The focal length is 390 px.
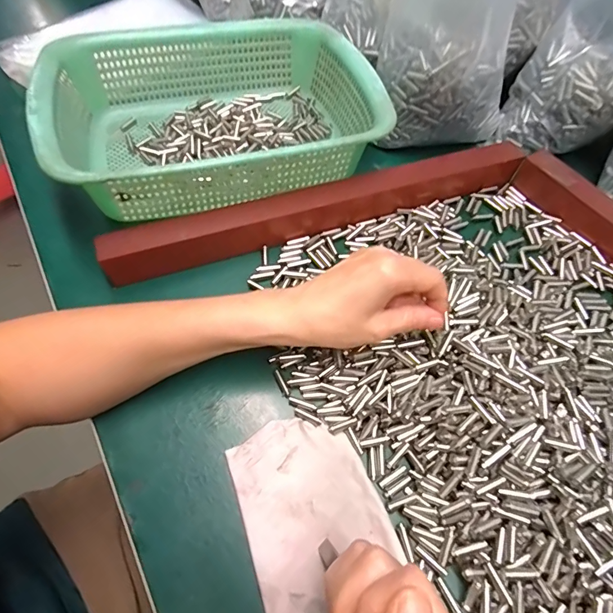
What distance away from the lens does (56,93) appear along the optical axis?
35.1 cm

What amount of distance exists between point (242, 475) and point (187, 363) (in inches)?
3.27

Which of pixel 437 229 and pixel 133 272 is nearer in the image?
pixel 133 272

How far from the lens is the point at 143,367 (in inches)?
9.93

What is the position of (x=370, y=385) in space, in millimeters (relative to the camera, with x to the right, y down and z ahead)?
(47, 58, 291)

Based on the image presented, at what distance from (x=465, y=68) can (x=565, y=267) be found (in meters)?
0.200

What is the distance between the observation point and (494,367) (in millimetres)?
276

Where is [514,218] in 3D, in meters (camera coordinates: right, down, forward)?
(0.203, -0.086, 0.388)

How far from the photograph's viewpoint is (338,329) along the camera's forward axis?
0.836 ft

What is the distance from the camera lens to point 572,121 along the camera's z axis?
394mm

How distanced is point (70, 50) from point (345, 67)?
0.874ft

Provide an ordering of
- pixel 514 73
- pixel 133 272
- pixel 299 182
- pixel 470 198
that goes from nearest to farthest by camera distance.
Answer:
pixel 133 272 → pixel 299 182 → pixel 470 198 → pixel 514 73

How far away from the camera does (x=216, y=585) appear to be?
0.231 meters

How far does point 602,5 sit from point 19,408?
54.8 cm

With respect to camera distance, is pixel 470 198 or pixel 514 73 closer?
pixel 470 198

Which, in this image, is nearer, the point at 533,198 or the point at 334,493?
the point at 334,493

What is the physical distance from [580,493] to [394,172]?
28.2 cm

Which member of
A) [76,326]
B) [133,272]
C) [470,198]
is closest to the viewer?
[76,326]

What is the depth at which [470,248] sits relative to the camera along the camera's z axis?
1.197 ft

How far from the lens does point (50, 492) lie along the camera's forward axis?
43.3 centimetres

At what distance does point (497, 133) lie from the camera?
0.444 meters

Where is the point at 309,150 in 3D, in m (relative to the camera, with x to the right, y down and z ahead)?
(0.002, -0.127, 0.321)

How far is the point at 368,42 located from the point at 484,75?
5.13 inches
